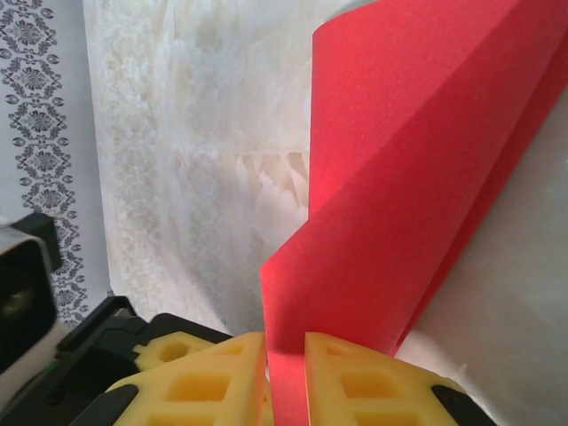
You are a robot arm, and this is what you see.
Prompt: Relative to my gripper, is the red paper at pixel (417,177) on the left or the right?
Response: For the red paper at pixel (417,177), it's right.

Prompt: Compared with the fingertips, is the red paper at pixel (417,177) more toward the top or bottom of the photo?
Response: The red paper at pixel (417,177) is closer to the top edge than the fingertips.

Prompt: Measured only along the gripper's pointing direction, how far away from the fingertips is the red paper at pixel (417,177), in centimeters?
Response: Around 1.0 cm to go.

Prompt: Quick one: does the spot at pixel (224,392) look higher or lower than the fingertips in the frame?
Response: In the frame, the spot at pixel (224,392) appears lower than the fingertips.

